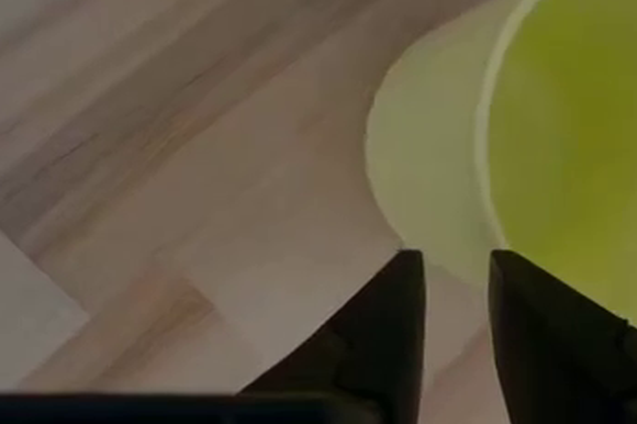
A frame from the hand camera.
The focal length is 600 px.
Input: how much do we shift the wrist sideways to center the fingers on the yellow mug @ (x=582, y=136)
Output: Roughly 4.6 centimeters right for the yellow mug @ (x=582, y=136).
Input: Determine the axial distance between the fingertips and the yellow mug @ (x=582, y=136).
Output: I'd say 8.7 centimeters.
